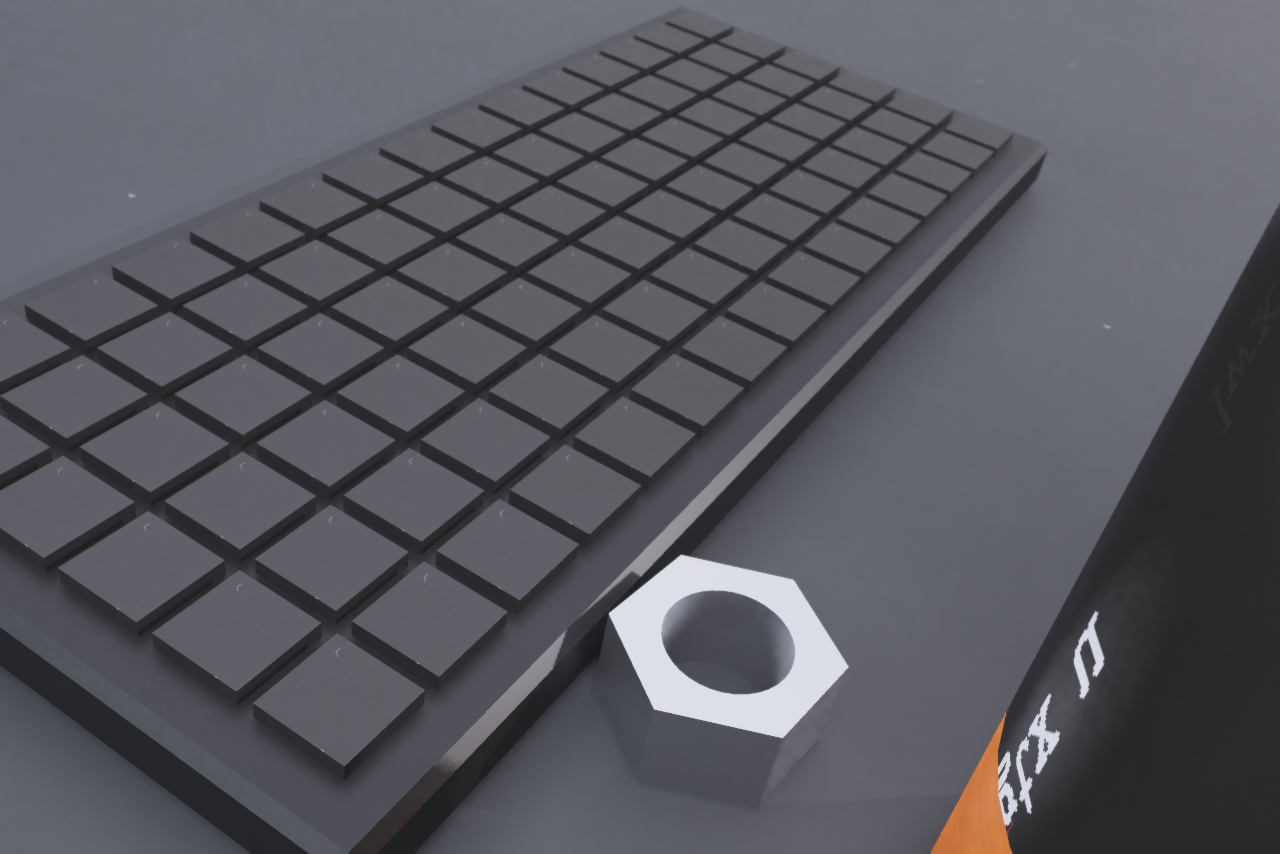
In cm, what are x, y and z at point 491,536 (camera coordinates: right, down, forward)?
(-2.4, 1.7, 19.5)

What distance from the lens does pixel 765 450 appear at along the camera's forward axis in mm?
235

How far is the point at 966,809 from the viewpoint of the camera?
15.5cm

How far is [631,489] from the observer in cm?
21.0

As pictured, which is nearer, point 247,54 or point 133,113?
point 133,113

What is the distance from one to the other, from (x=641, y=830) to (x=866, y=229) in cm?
16.9

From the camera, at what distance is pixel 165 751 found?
0.533ft

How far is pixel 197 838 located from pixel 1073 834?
0.112m

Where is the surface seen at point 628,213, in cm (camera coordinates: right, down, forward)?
(-0.3, -4.9, 28.5)

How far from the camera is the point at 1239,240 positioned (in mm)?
368

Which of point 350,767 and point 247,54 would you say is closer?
point 350,767

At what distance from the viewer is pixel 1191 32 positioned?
523 mm

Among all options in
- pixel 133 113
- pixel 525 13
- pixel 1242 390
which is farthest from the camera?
pixel 525 13

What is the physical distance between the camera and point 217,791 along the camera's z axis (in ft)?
0.524

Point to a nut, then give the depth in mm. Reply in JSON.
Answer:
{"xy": [697, 719], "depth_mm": 174}

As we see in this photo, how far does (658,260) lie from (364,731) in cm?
14.1

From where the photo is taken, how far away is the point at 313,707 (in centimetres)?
16.5
